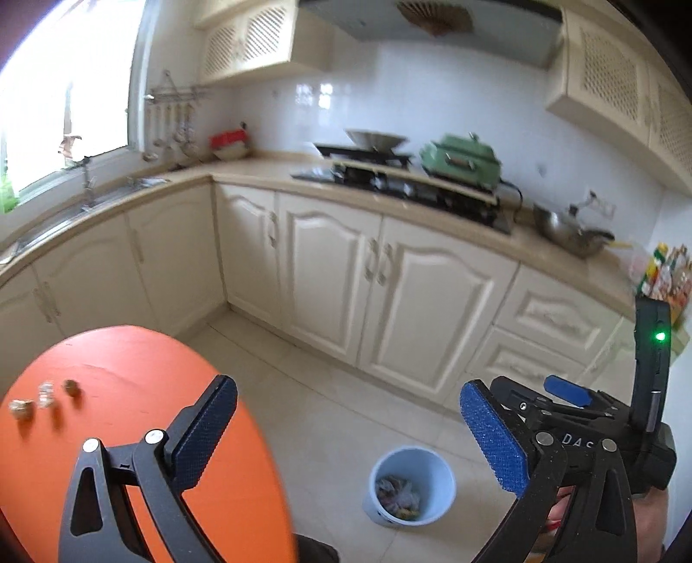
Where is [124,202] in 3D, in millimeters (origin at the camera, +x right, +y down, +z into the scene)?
(-789, -332, 683)

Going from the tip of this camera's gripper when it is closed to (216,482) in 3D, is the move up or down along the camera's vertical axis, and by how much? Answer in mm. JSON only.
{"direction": "down", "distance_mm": 156}

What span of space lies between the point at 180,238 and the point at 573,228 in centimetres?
148.3

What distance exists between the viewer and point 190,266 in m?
1.082

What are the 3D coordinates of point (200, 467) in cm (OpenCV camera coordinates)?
(-5.1, 5.9, 7.1)

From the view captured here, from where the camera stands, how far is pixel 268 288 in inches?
47.07

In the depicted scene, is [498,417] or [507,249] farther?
[507,249]

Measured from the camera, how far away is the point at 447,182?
2.499ft

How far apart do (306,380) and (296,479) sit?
0.450m

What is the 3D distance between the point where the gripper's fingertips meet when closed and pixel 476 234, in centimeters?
68.8

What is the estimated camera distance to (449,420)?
1.043 metres

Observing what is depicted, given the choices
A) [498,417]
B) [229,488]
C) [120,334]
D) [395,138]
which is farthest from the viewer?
[395,138]

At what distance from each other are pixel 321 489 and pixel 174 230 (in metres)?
1.128

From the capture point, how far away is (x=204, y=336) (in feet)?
4.158

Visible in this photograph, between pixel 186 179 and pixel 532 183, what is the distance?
143.0 centimetres

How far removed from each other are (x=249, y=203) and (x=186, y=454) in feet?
3.569

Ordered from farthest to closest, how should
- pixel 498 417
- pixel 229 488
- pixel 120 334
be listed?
pixel 120 334
pixel 229 488
pixel 498 417

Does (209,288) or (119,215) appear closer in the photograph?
(119,215)

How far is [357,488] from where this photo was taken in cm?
78.3

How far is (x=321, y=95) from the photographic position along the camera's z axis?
112.8 centimetres

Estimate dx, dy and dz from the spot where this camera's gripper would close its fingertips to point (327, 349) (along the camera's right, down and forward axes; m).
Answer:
(-0.092, 0.200, 1.074)

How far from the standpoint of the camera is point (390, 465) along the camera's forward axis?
76.6 cm

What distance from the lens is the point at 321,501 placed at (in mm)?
730

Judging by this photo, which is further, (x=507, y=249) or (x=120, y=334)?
(x=507, y=249)

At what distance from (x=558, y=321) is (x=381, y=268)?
609 mm

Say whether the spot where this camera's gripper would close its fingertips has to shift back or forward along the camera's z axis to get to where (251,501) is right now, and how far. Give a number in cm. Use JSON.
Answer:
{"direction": "forward", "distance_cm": 7.2}

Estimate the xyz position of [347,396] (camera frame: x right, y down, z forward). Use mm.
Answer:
(-5, 421, 1111)
